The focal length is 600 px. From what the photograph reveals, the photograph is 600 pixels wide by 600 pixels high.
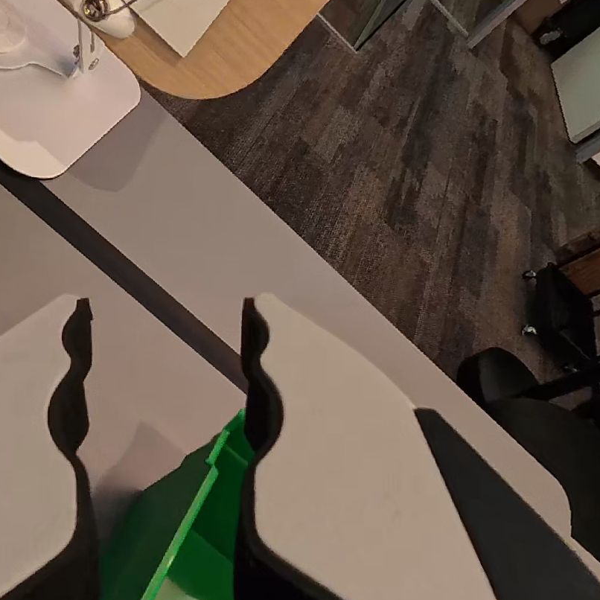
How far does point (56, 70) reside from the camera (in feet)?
1.387

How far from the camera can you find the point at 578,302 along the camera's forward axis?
2665mm

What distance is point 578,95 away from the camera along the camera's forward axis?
4.323 m

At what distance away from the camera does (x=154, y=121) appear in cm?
48.4

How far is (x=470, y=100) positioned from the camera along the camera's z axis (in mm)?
3346

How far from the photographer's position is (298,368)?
0.348 ft

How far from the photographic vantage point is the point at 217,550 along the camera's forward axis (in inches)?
13.40

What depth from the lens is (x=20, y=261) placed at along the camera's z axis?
0.339 metres
